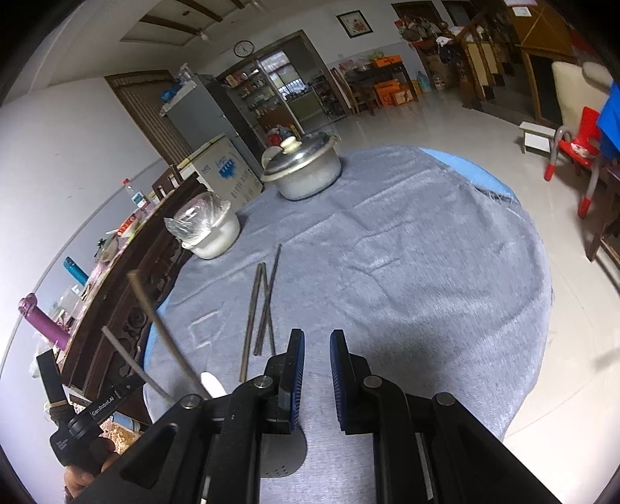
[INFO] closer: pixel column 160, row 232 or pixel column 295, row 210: pixel column 295, row 210
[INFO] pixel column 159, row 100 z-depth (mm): 2050
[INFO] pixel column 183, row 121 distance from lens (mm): 2236
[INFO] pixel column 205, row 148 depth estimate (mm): 1767
